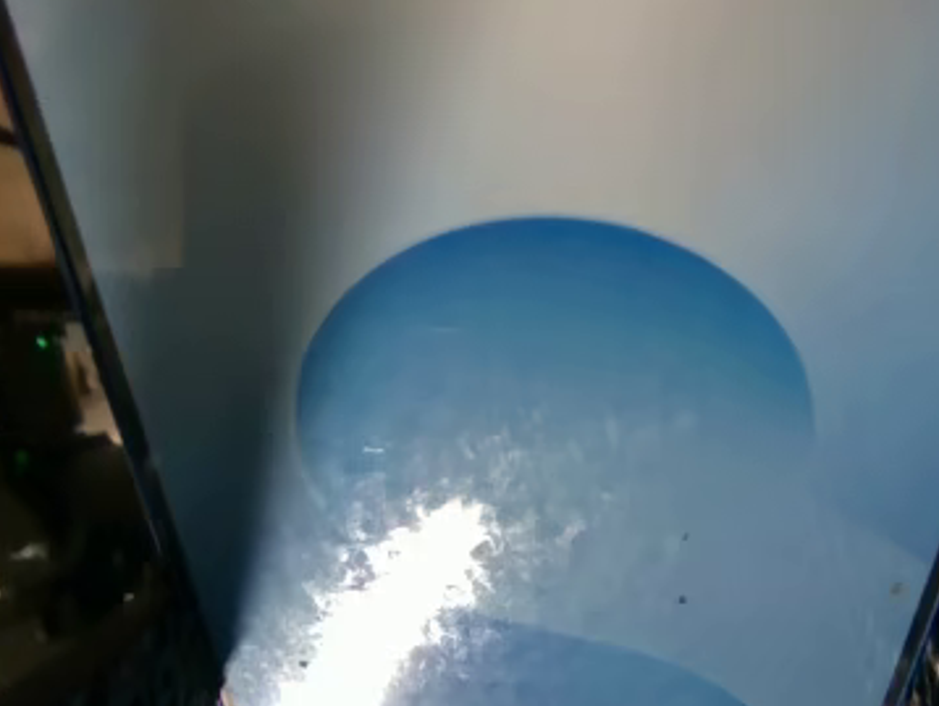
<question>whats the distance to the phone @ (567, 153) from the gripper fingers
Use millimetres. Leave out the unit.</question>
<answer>56</answer>
